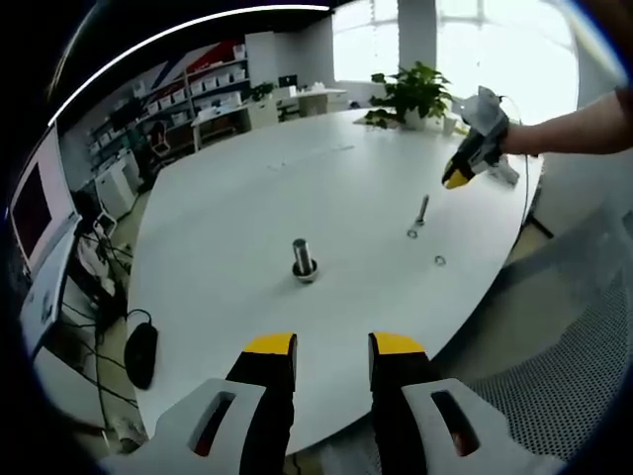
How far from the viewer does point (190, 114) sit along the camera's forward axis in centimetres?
329.7

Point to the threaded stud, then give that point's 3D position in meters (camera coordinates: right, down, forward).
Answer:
(303, 259), at (-0.034, 0.024, 0.272)

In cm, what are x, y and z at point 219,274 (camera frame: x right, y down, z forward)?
(-18.5, 5.5, 31.3)

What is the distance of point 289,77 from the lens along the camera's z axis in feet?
8.863

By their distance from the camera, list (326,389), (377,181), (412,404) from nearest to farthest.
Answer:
(412,404) → (326,389) → (377,181)

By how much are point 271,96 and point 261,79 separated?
2054 mm

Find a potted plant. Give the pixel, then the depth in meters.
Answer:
(415, 91), 0.698 meters

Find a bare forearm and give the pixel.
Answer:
(574, 129)

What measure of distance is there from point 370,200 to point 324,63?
4580 millimetres

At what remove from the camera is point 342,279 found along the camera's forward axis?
0.300m

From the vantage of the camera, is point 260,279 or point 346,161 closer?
point 260,279

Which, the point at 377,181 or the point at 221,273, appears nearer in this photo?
the point at 221,273

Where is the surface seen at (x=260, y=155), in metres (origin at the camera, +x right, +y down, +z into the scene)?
(-0.243, -0.302, 0.667)

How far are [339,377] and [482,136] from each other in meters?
0.423

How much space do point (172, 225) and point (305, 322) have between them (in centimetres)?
43.1

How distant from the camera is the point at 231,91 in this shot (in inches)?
136.48

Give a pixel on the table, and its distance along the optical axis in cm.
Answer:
(247, 198), 46.9 cm

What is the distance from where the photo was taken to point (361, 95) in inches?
120.72

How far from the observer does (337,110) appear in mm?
2561

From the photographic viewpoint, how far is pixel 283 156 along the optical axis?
636mm

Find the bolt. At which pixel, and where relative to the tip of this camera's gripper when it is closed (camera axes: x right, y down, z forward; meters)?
(423, 208), offset (0.173, -0.111, 0.224)

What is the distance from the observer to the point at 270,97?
2453mm
